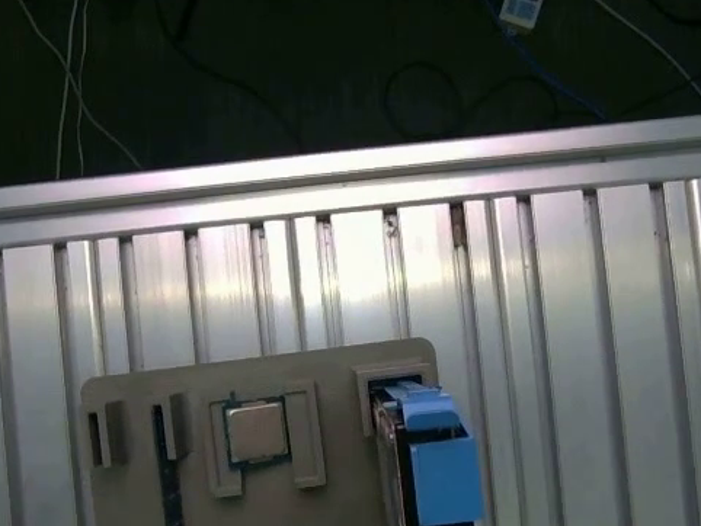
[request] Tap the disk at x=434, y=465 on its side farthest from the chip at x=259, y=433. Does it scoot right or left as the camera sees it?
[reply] left
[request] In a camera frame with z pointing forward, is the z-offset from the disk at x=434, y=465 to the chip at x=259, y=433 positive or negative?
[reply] positive
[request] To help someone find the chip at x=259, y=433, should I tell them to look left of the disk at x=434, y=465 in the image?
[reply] yes
